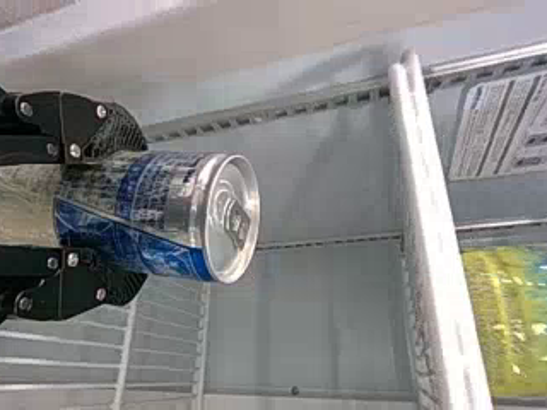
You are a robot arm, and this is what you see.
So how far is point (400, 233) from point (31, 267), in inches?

17 in

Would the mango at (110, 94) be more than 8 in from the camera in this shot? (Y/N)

There isn't a mango in this view.

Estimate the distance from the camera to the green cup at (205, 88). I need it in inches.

There isn't a green cup in this view.

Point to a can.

(168, 210)

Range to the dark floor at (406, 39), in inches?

I can't tell, because I don't see any dark floor.

